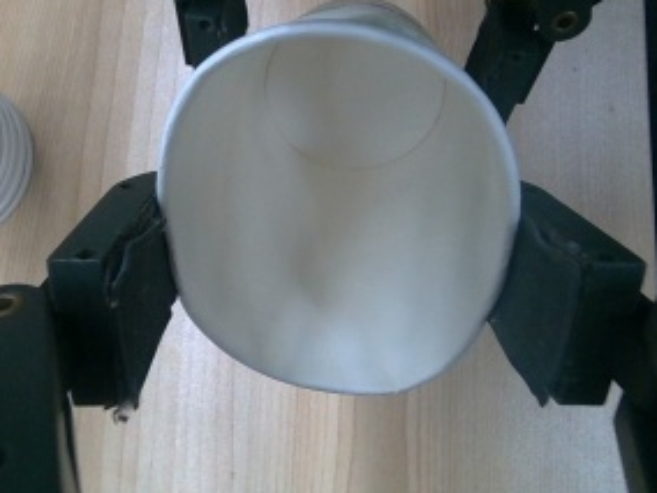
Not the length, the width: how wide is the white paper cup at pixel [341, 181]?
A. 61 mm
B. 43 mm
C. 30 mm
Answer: A
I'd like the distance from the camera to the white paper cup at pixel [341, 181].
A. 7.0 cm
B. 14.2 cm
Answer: B
